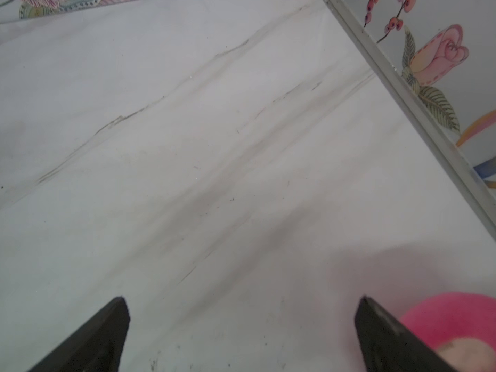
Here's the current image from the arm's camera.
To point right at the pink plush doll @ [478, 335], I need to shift 10 cm right and 1 cm down.
